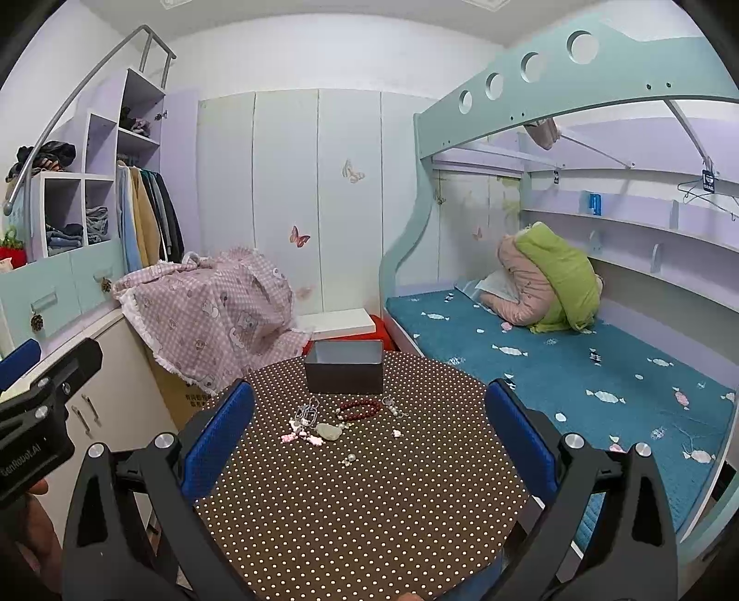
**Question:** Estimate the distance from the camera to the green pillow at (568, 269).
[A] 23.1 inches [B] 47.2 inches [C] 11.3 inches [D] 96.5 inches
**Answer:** B

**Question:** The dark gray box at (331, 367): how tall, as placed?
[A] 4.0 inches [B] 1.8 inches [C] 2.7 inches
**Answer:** C

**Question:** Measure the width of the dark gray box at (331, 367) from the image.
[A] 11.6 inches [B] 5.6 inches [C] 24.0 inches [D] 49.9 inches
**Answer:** B

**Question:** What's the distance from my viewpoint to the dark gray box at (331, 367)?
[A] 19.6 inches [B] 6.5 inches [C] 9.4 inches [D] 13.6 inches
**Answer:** A

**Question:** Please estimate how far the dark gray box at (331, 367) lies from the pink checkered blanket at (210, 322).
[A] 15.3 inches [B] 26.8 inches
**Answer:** B

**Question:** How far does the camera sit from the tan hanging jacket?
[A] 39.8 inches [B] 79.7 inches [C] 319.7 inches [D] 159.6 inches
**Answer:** A

